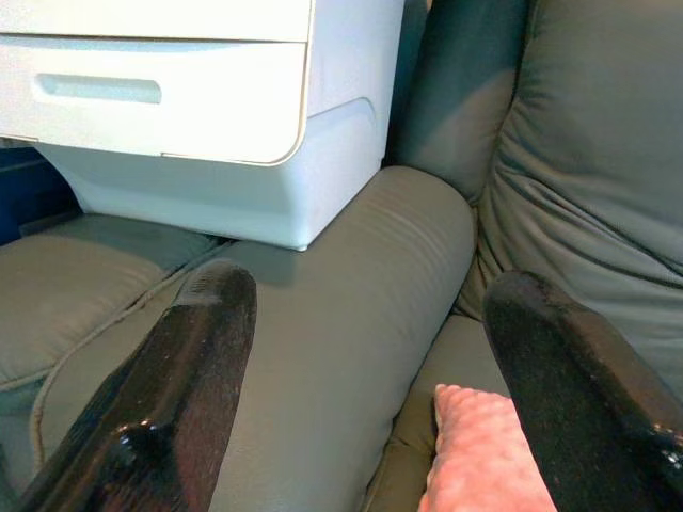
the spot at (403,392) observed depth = 47.6 cm
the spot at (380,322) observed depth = 44.4 cm
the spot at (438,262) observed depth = 56.8 cm
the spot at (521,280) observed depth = 9.0 cm
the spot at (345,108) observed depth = 46.6 cm
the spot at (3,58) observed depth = 39.0 cm
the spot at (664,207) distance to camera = 52.8 cm
